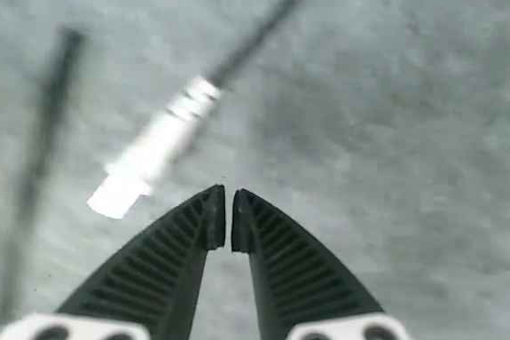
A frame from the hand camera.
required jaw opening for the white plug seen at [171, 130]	1.5cm.
